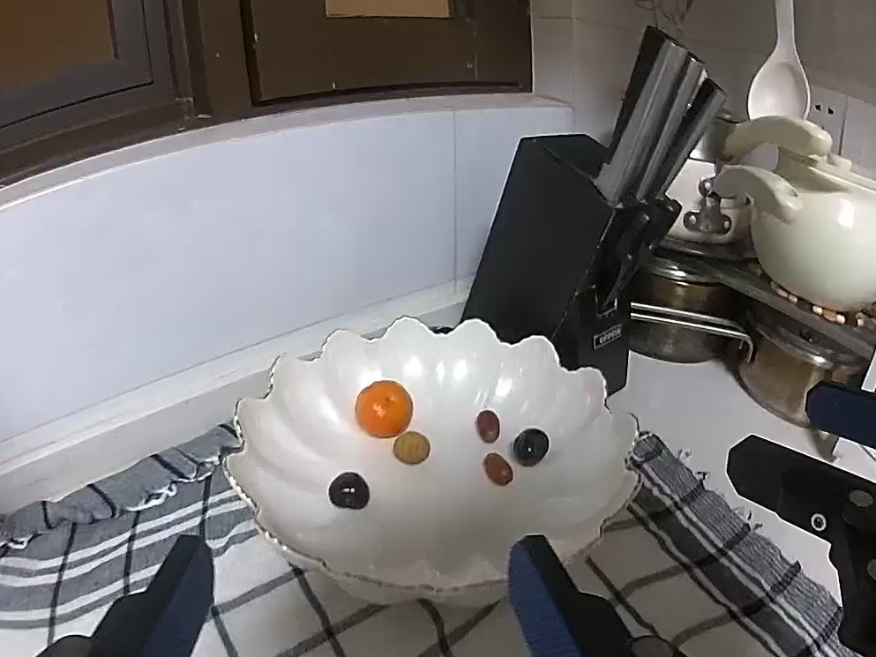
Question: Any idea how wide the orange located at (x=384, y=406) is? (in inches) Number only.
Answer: 2

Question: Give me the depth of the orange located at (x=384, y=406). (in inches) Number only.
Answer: 17

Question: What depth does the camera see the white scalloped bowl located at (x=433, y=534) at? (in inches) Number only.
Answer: 14

